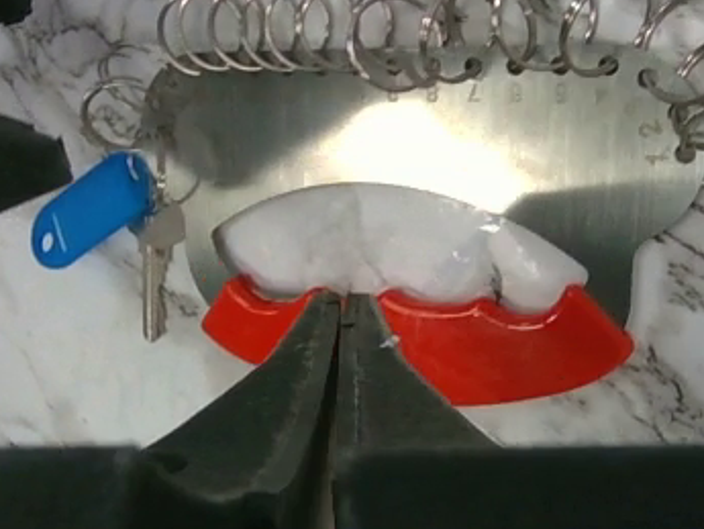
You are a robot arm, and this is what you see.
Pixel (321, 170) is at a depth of 20.9cm.
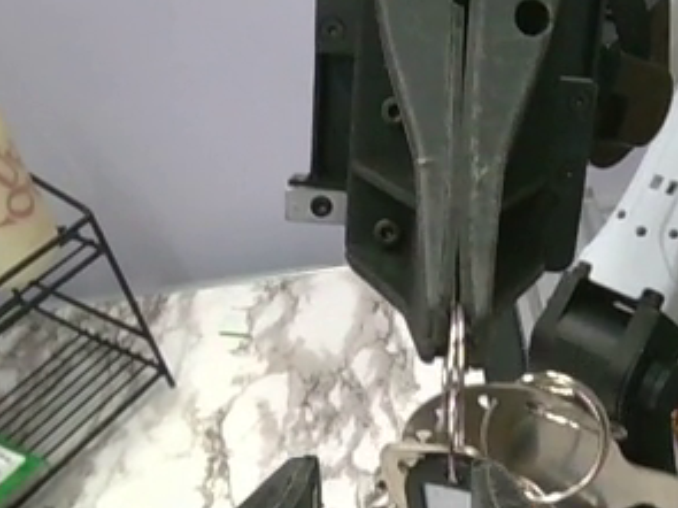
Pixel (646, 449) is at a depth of 51.7cm.
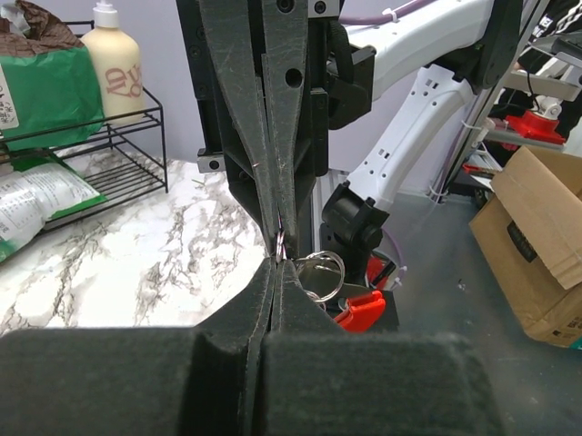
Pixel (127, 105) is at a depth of 53.5cm.
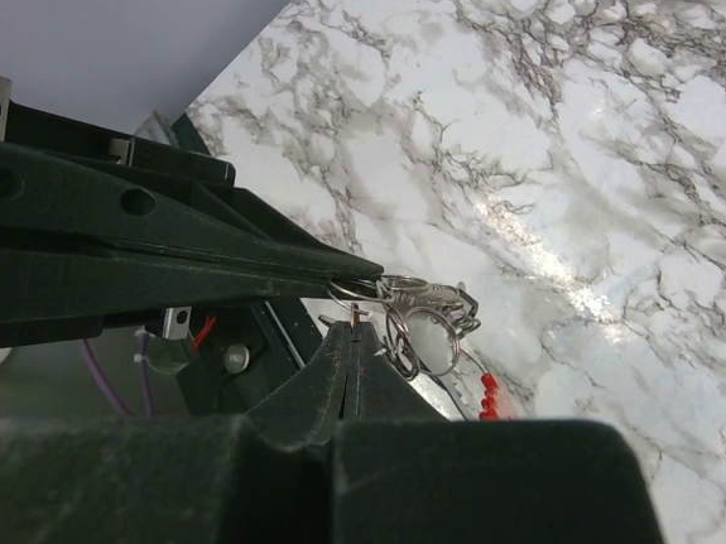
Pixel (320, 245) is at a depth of 18.6cm.
